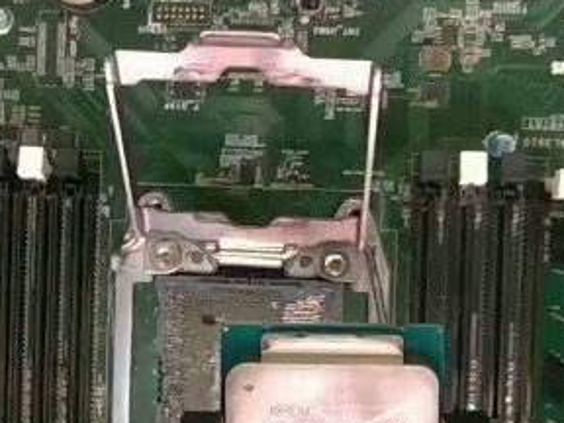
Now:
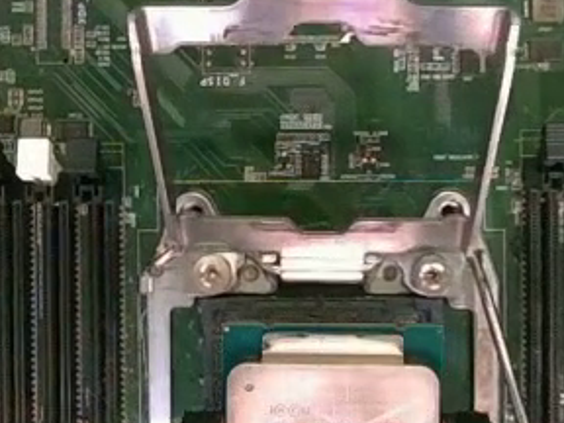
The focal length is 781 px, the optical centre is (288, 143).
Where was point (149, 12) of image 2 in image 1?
[119, 55]
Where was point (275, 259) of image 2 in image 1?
[215, 246]
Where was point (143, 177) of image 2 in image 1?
[116, 178]
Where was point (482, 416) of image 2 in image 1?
hidden
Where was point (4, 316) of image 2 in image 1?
[3, 283]
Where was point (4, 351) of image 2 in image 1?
[2, 311]
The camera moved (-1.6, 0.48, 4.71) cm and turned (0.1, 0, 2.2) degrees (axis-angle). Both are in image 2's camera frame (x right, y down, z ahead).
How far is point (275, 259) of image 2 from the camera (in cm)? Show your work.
Same point in image 1: (215, 246)
Lens distortion: small
Without the rotation = (215, 246) rotated by (-0.1, 0, -2.2) degrees = (219, 250)
Shift in x = 219 - 275 = -56 px
Pixels from centre = 219 - 288 = -69 px
Depth = (focal length * move right - pixels from centre * move ahead) / shift = (781 * (-1.6) - (-69) * 4.71) / (-56) = (-1249.6 - (-324.99)) / (-56) = -924.61 / (-56) = 16.5 cm
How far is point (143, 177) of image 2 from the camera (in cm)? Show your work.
Same point in image 1: (116, 178)
Lens distortion: small
Without the rotation = (116, 178) rotated by (-0.1, 0, -2.2) degrees = (117, 186)
Shift in x = 117 - 143 = -26 px
Pixels from centre = 117 - 288 = -171 px
Depth = (focal length * move right - pixels from centre * move ahead) / shift = (781 * (-1.6) - (-171) * 4.71) / (-26) = (-1249.6 - (-805.41)) / (-26) = -444.19 / (-26) = 17.1 cm
